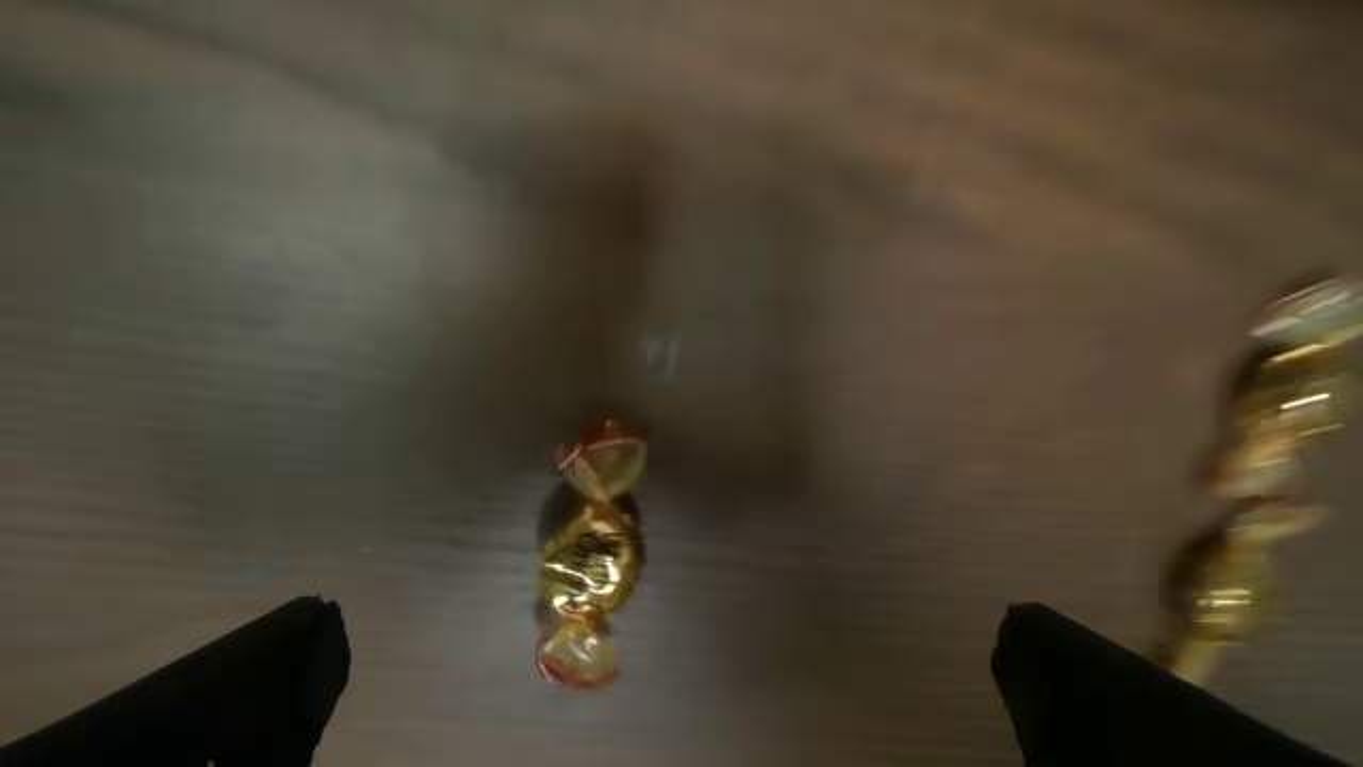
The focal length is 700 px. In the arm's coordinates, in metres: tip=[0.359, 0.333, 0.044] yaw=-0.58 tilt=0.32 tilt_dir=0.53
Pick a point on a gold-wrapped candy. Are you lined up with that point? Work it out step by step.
Gold-wrapped candy: at (586, 559)
Where the gripper would land: (644, 472)
Offset right in the picture ≈ -0.013 m
Offset up in the picture ≈ -0.016 m
Picture right, in the arm's axes = (cos(yaw), sin(yaw)) = (cos(-0.58), sin(-0.58)) = (0.836, -0.548)
Picture up, in the arm's axes = (-sin(yaw), cos(yaw)) = (0.548, 0.836)
Move = offset right · picture right + offset up · picture up = -0.013 · (0.836, -0.548) + (-0.016) · (0.548, 0.836) = (-0.020, -0.006) m
Target = tip + move = (0.359, 0.333) + (-0.020, -0.006) = (0.339, 0.327) m
Length of the move = √((-0.020)² + (-0.006)²) = 0.021 m
Lined up (within 0.02 m)? 0.021 ≥ 0.02, so no
